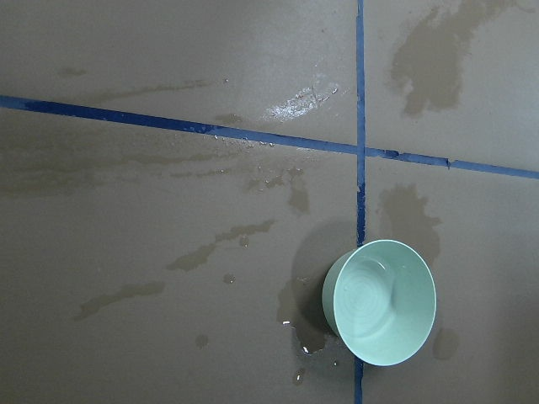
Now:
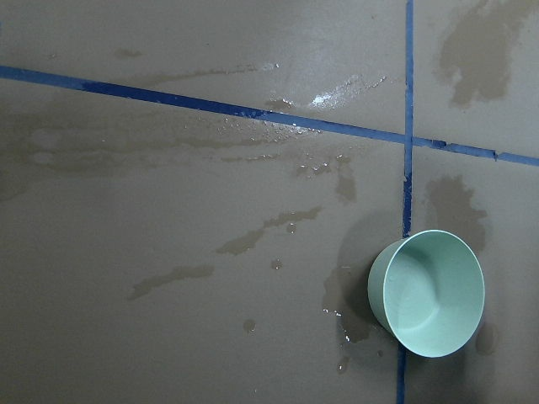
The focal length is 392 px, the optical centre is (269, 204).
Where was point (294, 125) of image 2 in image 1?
[245, 139]
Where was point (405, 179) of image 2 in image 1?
[358, 190]
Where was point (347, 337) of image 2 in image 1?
[303, 348]
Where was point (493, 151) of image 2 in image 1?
[445, 160]
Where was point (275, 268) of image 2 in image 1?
[229, 282]
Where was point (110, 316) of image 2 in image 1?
[57, 338]
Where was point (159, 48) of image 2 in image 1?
[104, 66]
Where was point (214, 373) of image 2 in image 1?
[166, 390]
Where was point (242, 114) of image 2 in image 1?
[192, 129]
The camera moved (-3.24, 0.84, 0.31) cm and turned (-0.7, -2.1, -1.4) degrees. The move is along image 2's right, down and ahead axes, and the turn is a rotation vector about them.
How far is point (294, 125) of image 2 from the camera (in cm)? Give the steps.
In image 1: (245, 139)
Lens distortion: small
Without the rotation = (245, 139) rotated by (0.7, 2.1, 1.4) degrees = (261, 134)
Disparity in x = 261 − 294 = -33 px
Pixels from centre = 261 − 269 = -8 px
Depth = (focal length × move right − pixels from centre × move ahead) / disparity = (392 × (-3.24) − (-8) × 0.31) / (-33) = (-1270.08 − (-2.48)) / (-33) = -1267.6 / (-33) = 38.4 cm
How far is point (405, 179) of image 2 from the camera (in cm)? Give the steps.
In image 1: (358, 190)
Lens distortion: small
Without the rotation = (358, 190) rotated by (0.7, 2.1, 1.4) degrees = (374, 187)
Disparity in x = 374 − 405 = -31 px
Pixels from centre = 374 − 269 = 105 px
Depth = (focal length × move right − pixels from centre × move ahead) / disparity = (392 × (-3.24) − 105 × 0.31) / (-31) = (-1270.08 − 32.55) / (-31) = -1302.63 / (-31) = 42.0 cm
